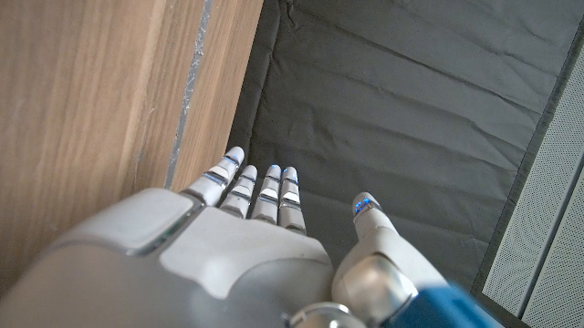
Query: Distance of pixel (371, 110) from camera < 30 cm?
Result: No.
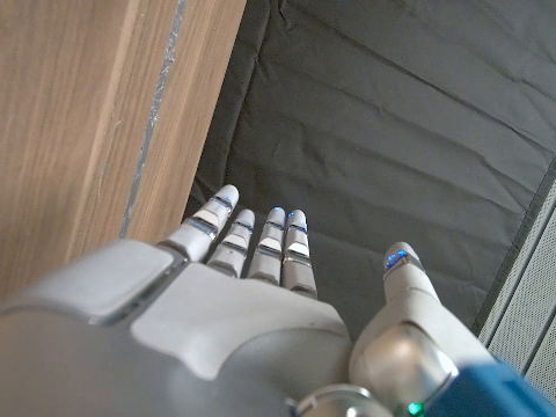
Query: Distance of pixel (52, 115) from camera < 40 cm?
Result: Yes.
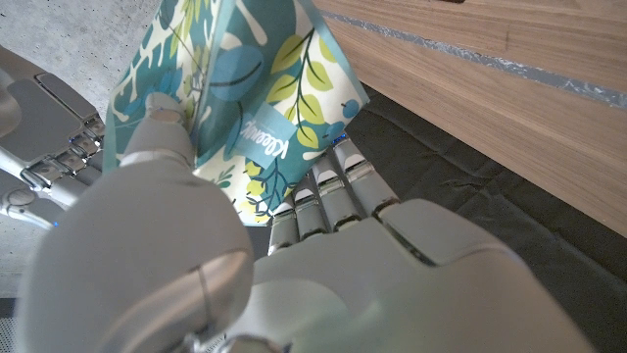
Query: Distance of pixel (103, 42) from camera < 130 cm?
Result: Yes.
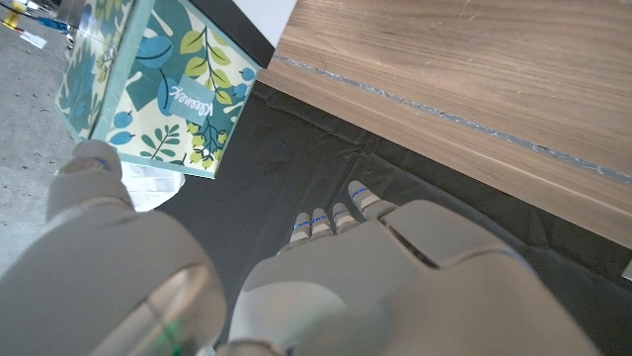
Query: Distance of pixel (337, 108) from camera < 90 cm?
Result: Yes.
